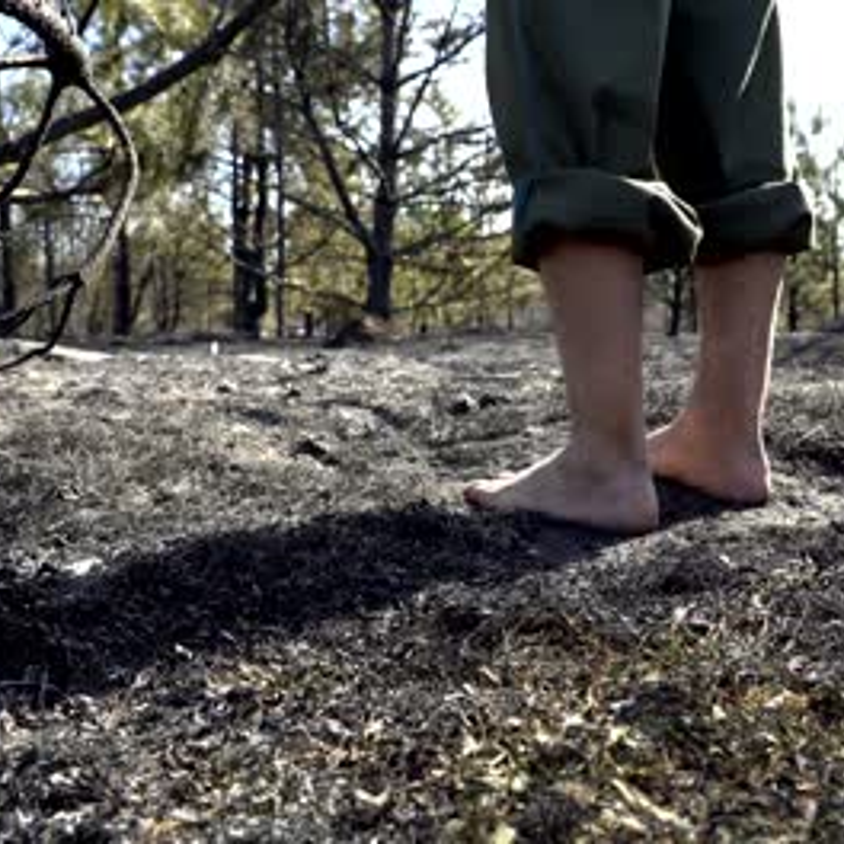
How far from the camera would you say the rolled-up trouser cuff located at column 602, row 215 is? 1619 millimetres.
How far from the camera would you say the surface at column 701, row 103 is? 1810 millimetres.
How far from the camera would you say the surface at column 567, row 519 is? 1670 millimetres.
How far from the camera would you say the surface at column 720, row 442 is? 1808 millimetres.
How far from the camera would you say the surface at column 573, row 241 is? 1639 millimetres.
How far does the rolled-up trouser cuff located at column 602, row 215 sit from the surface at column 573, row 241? 42 millimetres.
